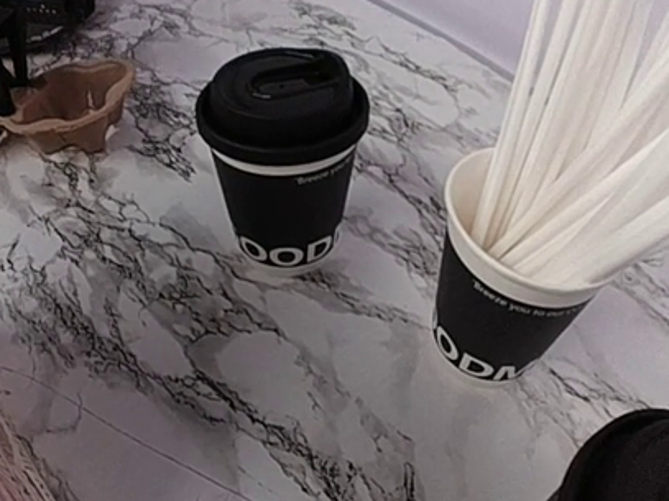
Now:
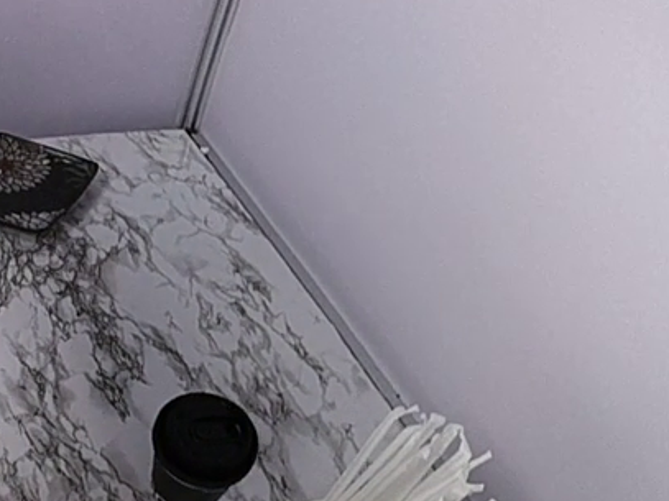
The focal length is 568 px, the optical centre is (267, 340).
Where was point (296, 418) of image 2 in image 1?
[428, 130]
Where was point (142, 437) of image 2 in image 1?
[213, 189]
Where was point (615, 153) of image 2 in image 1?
out of view
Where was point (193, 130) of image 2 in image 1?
out of view
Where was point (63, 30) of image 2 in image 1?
out of view
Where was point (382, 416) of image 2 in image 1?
hidden
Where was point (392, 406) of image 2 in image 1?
hidden
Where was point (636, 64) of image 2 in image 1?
out of view
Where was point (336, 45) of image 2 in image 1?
out of view
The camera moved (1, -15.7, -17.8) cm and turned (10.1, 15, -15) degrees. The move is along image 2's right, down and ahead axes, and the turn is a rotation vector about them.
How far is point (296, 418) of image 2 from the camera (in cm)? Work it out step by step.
Same point in image 1: (428, 130)
Lens distortion: too large to triangulate
Depth ≈ 64.8 cm
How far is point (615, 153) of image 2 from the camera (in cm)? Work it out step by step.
Same point in image 1: out of view, so can't triangulate
Depth ≈ 44.2 cm
